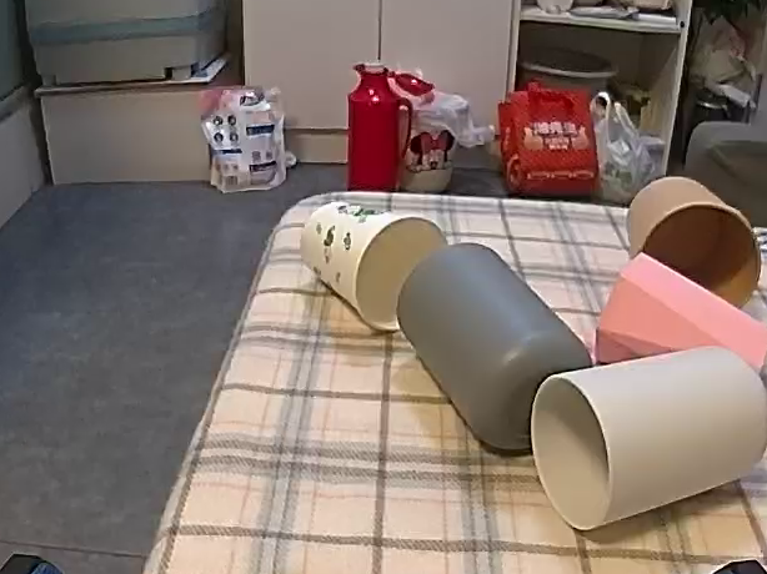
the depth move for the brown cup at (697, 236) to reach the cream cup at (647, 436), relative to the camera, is closer
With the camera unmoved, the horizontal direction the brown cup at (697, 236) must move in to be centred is left.
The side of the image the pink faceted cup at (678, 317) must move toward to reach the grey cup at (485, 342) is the left.
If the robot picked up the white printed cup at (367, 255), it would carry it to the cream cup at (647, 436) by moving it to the right in the frame.
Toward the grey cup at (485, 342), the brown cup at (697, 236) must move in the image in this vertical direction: down.
